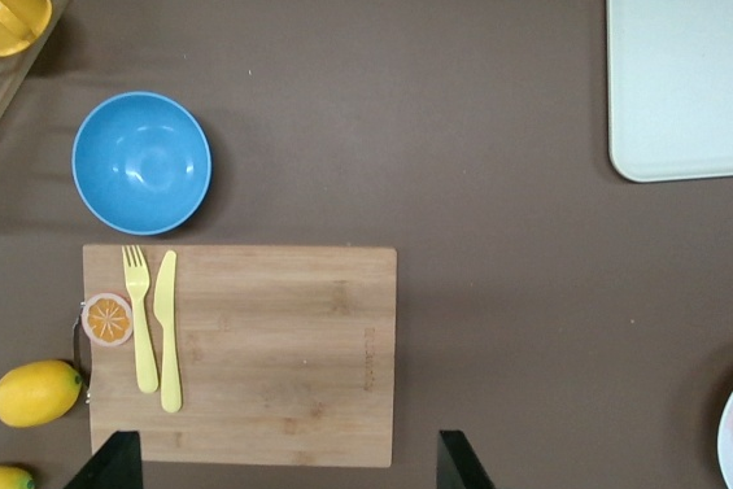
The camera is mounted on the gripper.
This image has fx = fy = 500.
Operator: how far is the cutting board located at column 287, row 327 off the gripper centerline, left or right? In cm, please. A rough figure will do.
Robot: Left by 3 cm.
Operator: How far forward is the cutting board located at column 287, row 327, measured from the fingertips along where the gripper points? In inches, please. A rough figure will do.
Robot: About 14 in.
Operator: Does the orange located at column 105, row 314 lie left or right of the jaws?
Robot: Left.
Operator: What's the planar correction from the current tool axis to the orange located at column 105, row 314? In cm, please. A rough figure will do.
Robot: Left by 22 cm / down by 4 cm.
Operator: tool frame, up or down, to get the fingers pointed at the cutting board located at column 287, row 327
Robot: Down.
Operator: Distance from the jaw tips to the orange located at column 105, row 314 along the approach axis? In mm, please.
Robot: About 364 mm.
